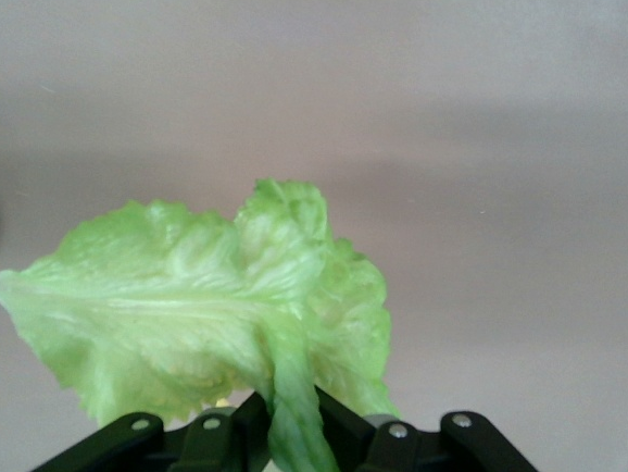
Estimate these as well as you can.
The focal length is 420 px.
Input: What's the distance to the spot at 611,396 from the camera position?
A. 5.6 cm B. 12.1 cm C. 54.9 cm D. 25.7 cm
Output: C
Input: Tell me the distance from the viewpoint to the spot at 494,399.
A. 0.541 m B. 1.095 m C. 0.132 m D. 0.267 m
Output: A
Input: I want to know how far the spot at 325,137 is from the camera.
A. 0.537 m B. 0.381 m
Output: B
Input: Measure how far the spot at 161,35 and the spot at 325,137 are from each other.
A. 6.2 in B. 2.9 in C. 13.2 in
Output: A
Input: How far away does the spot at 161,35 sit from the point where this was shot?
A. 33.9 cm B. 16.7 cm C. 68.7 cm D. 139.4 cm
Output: A
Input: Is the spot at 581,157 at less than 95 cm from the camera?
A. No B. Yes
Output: B
